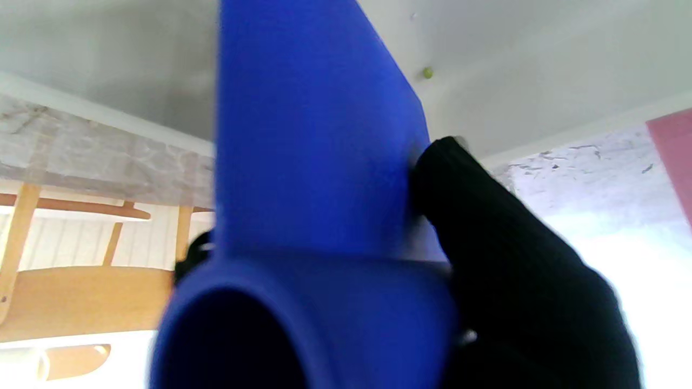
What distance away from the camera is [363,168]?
7.5 centimetres

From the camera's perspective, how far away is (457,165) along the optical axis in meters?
0.08

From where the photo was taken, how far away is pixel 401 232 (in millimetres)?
85

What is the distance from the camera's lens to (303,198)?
5.9cm

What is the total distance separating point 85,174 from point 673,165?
37.7cm

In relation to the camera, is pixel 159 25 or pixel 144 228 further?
pixel 144 228

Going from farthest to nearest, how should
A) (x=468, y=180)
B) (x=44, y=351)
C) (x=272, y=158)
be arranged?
(x=44, y=351)
(x=468, y=180)
(x=272, y=158)

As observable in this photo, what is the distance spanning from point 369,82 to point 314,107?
0.03 m

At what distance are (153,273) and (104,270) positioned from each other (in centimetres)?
3.7

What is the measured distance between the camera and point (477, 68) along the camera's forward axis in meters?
0.13

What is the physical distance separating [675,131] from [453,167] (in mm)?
146

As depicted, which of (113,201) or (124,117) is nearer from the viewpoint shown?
(124,117)

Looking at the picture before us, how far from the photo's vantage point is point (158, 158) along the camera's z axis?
21.2 centimetres

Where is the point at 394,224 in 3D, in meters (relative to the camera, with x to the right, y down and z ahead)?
(0.016, 0.008, 0.082)

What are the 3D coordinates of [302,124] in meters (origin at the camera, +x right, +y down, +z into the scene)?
(-0.008, -0.015, 0.062)

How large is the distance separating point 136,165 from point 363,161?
217 millimetres

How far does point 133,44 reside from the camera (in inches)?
3.76

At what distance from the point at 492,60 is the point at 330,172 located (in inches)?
4.28

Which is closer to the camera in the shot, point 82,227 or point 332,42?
point 332,42

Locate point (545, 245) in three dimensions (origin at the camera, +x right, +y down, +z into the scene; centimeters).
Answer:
(4.5, 1.1, 6.4)

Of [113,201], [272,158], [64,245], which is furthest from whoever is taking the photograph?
[113,201]

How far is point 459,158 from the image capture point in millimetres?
83

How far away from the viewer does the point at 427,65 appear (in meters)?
0.13
